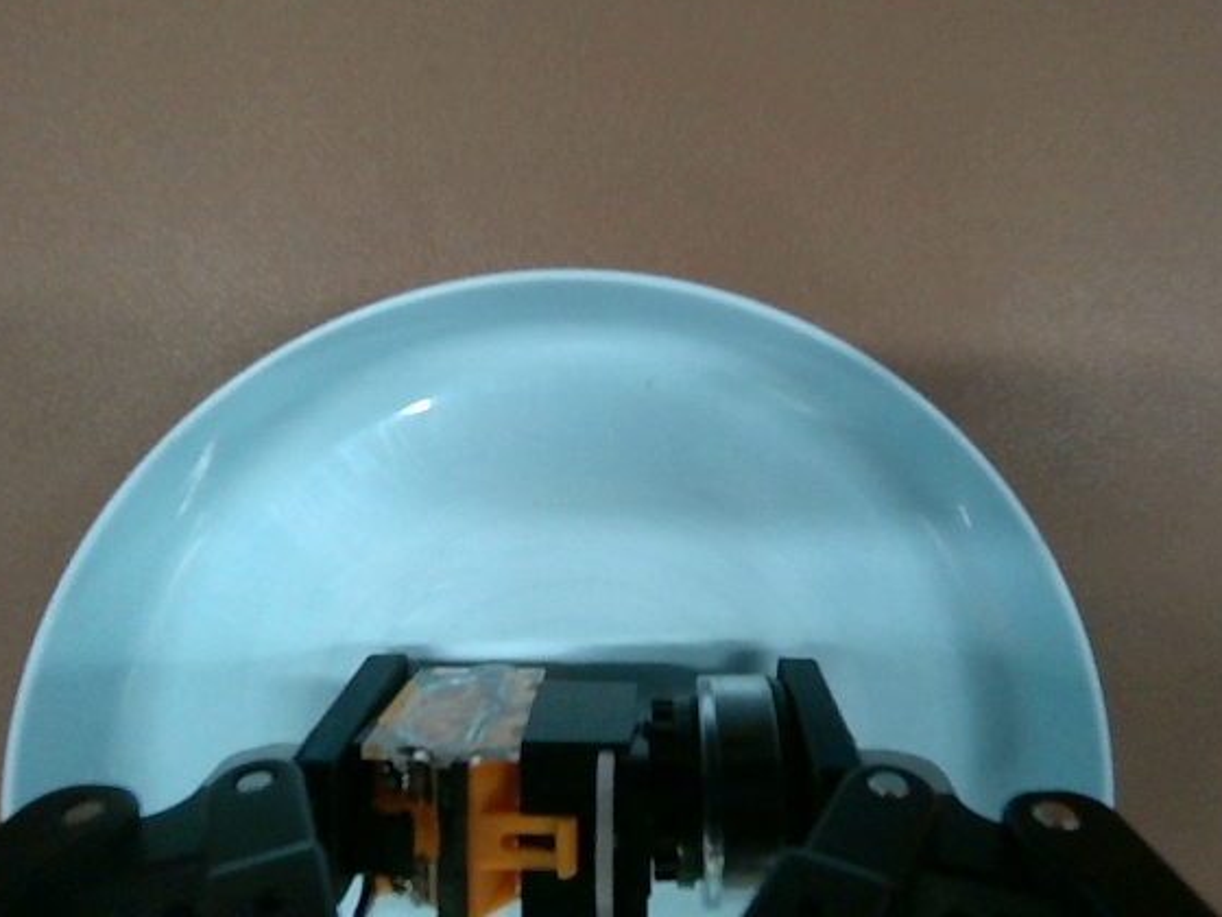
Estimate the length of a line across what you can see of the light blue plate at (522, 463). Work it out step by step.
Actual size ≈ 15.9 cm
Edges: (86, 540), (1042, 543)
Size in pixels = √((1042 − 86)² + (543 − 540)²) = 956 px
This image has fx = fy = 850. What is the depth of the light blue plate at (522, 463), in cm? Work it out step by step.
Distance = focal length × actual size ÷ size in pixels = 850 × 15.9 ÷ 956 = 14.1 cm
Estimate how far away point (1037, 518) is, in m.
0.16
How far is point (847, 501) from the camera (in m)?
0.15
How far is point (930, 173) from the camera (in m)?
0.16
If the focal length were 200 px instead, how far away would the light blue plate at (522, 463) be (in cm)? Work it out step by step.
Distance = focal length × actual size ÷ size in pixels = 200 × 15.9 ÷ 956 = 3.3 cm
